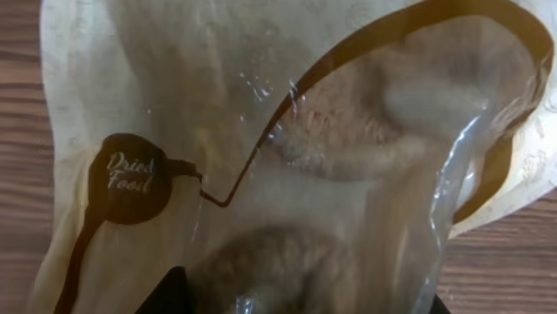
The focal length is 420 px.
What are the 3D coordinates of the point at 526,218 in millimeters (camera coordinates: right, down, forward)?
(111, 27, 186)

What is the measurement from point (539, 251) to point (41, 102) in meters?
0.224

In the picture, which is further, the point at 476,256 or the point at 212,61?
the point at 476,256

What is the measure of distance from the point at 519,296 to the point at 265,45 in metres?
0.161

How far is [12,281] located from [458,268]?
19.3cm

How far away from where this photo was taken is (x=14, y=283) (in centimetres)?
17.7

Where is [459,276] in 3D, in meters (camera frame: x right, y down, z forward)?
(0.082, 0.054, 0.188)

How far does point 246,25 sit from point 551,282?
17.9cm

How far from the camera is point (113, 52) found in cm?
16.1

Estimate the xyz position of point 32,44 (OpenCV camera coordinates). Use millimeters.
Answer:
(-96, -44, 162)

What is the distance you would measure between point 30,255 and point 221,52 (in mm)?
116

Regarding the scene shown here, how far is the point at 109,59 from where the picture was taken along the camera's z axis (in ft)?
0.528

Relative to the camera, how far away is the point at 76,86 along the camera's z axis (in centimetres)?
16.1

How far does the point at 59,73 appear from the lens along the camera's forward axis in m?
0.162

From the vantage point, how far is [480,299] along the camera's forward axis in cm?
19.1

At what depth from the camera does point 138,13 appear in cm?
16.1

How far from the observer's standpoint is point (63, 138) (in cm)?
16.5

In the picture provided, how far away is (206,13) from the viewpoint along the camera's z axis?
0.163 meters

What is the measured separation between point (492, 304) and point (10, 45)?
233 millimetres
